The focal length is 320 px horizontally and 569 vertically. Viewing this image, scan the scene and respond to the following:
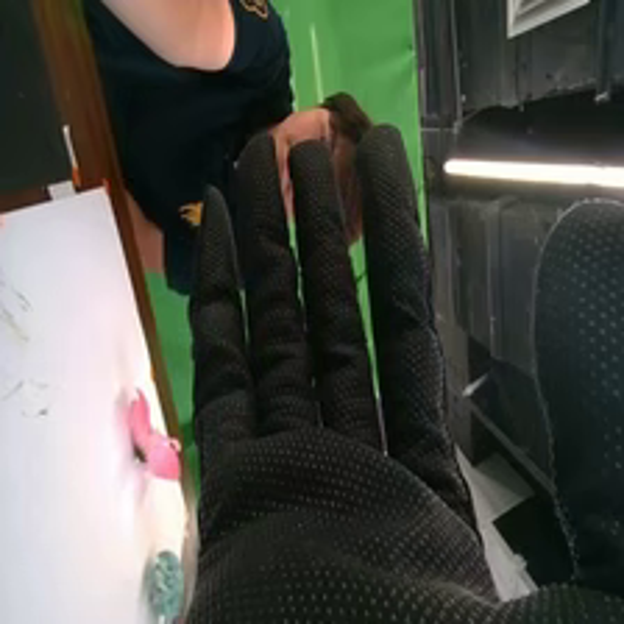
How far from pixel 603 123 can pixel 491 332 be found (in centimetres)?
110.0

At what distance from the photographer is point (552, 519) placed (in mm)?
2790

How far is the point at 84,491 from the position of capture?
26.4 cm

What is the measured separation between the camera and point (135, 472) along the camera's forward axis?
0.349 m

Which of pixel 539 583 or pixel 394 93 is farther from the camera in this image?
pixel 539 583

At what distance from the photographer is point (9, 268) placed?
0.223 metres

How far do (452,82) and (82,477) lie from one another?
279.9 centimetres

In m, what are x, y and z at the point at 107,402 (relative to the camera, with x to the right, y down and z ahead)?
(-0.210, 0.053, 0.316)

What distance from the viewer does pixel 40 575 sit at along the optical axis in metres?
0.209

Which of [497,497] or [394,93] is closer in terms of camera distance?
[394,93]

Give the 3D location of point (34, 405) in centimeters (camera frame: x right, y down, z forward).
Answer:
(-20.2, 3.9, 22.5)

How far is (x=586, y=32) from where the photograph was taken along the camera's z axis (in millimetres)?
1620

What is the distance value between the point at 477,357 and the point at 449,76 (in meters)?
1.388

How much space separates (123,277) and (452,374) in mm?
3232

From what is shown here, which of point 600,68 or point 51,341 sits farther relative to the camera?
point 600,68

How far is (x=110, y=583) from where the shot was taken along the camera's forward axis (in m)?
0.279

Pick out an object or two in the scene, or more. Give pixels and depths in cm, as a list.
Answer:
- white tube light [536,174]: 181.4 cm

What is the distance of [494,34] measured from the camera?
2.091 metres
